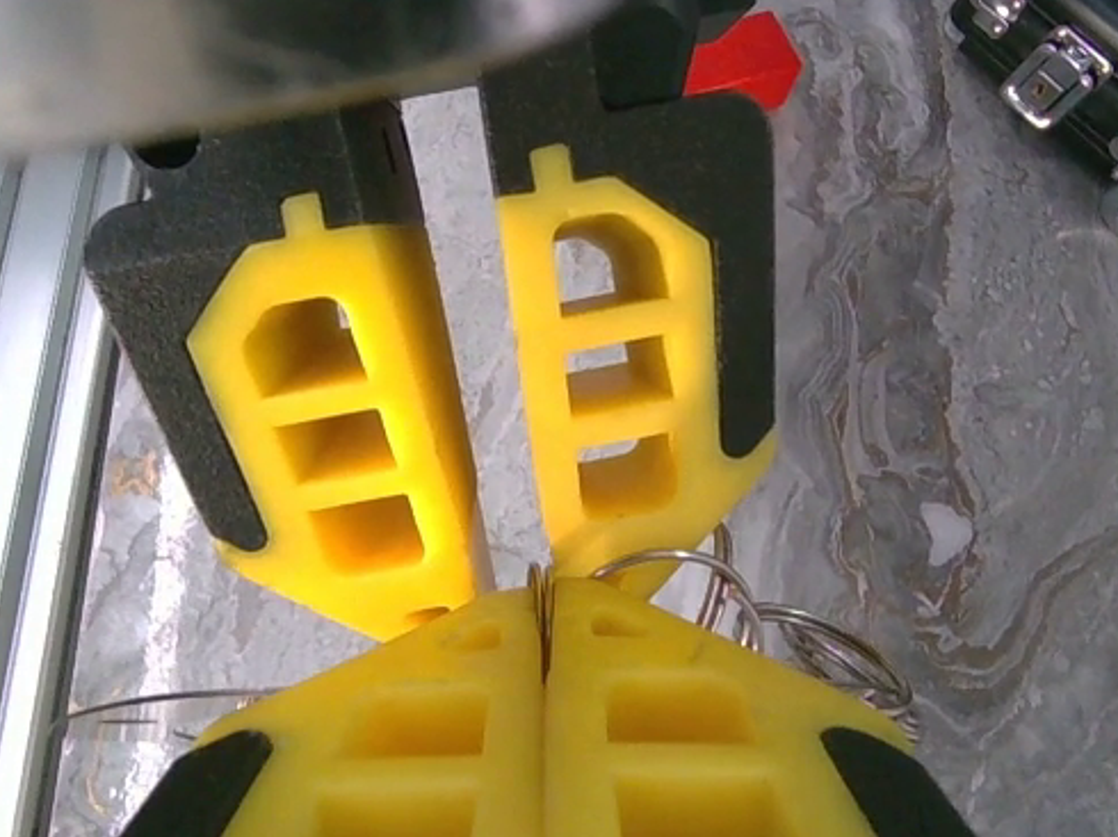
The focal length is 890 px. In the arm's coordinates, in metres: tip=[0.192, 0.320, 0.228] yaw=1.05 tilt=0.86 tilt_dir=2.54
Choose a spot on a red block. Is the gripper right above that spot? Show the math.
Red block: at (751, 60)
Going straight down, the gripper lands at: (485, 671)
Offset right in the picture: about 0.100 m
Offset up in the picture: about 0.216 m
Picture right, in the arm's axes = (cos(yaw), sin(yaw)) = (cos(1.05), sin(1.05)) = (0.498, 0.867)
Picture up, in the arm's axes = (-sin(yaw), cos(yaw)) = (-0.867, 0.498)
Move = offset right * picture right + offset up * picture up = 0.100 * (0.498, 0.867) + 0.216 * (-0.867, 0.498) = (-0.137, 0.194) m
Target = tip + move = (0.192, 0.320) + (-0.137, 0.194) = (0.055, 0.514) m
Length of the move = sqrt((-0.137)^2 + 0.194^2) = 0.237 m
Lined up (within 0.02 m)? 0.237 >= 0.02, so no
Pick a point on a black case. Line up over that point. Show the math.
Black case: at (1112, 14)
Going straight down, the gripper lands at: (485, 671)
Offset right in the picture: about 0.220 m
Offset up in the picture: about 0.213 m
Picture right, in the arm's axes = (cos(yaw), sin(yaw)) = (cos(1.05), sin(1.05)) = (0.498, 0.867)
Picture up, in the arm's axes = (-sin(yaw), cos(yaw)) = (-0.867, 0.498)
Move = offset right * picture right + offset up * picture up = 0.220 * (0.498, 0.867) + 0.213 * (-0.867, 0.498) = (-0.075, 0.297) m
Target = tip + move = (0.192, 0.320) + (-0.075, 0.297) = (0.117, 0.617) m
Length of the move = sqrt((-0.075)^2 + 0.297^2) = 0.306 m
Lined up before moving (within 0.02 m)? 0.306 >= 0.02, so no
